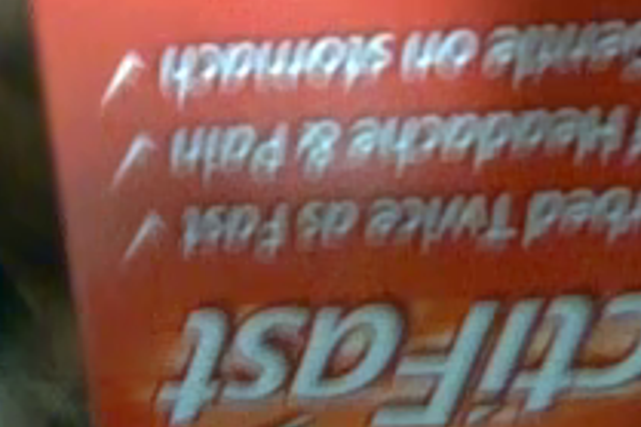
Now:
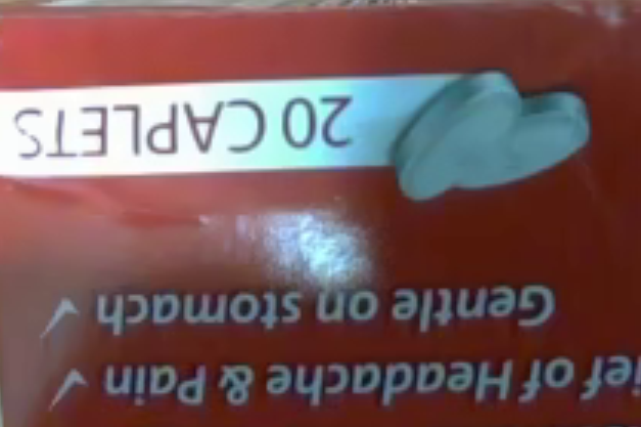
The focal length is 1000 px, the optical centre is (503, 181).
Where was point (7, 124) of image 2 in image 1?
moved
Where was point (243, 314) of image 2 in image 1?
moved
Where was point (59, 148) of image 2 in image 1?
moved
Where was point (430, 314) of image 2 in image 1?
moved
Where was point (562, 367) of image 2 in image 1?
moved
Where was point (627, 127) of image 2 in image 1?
moved
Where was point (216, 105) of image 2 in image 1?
moved
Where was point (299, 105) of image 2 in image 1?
moved
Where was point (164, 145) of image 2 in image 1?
moved
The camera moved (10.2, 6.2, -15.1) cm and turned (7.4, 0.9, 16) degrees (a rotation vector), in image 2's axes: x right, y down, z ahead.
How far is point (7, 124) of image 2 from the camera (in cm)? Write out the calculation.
Match in image 1: it moved, so can't triangulate
Depth by eye ≈ 6.1 cm
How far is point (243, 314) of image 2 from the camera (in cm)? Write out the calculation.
Match in image 1: it moved, so can't triangulate
Depth by eye ≈ 6.3 cm
